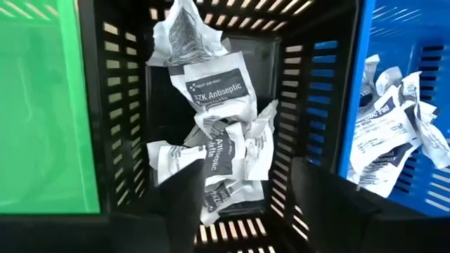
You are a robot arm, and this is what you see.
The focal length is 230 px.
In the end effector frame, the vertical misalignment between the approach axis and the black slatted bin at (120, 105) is 1 in up.
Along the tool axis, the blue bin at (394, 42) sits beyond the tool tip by 3 in.
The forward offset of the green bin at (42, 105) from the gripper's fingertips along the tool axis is 1 in.
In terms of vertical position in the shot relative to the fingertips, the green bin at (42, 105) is further up.
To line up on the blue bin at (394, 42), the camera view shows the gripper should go up.
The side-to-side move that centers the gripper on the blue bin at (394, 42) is 4 in right.
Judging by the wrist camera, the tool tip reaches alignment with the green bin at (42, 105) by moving up.
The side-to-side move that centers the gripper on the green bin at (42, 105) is 4 in left.
